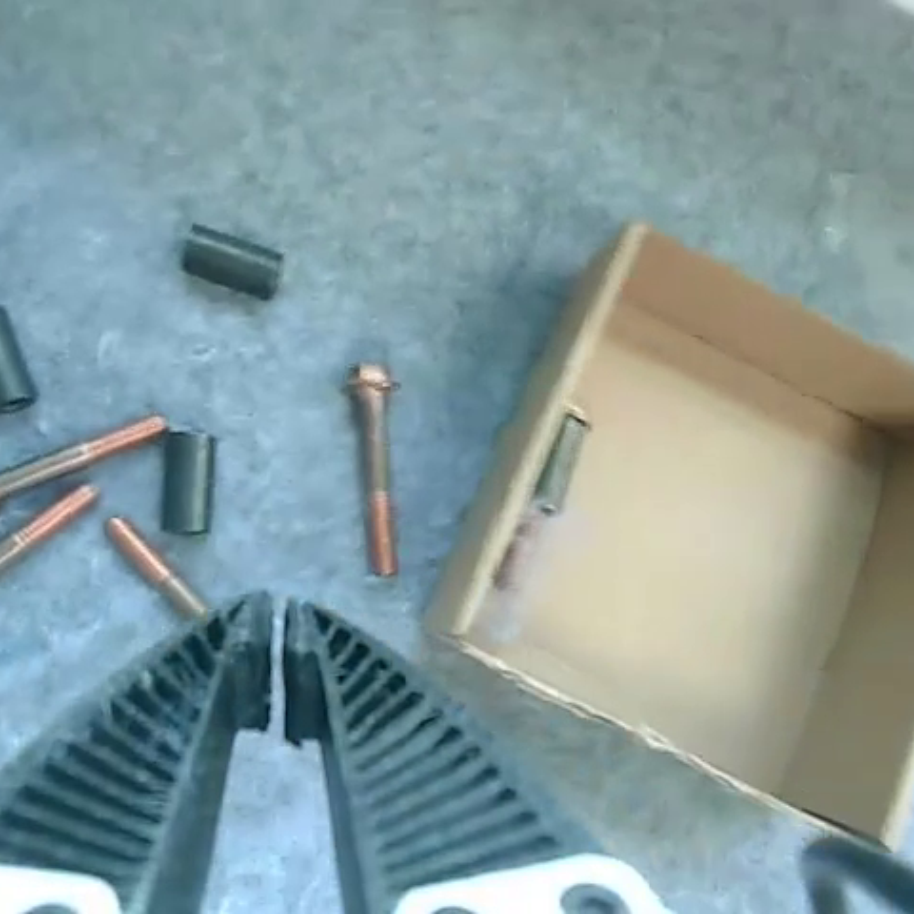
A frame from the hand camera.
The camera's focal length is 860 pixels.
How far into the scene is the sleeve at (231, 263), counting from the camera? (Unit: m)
The sleeve at (231, 263) sits about 0.304 m away.
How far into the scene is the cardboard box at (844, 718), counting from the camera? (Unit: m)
The cardboard box at (844, 718) sits about 0.303 m away.
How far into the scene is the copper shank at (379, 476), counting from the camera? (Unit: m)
The copper shank at (379, 476) sits about 0.305 m away.
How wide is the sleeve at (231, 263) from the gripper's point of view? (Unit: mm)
Just about 18 mm.
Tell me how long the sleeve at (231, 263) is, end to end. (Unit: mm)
My estimate is 35 mm.
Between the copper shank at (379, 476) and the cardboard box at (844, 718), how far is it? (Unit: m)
Roughly 0.184 m.
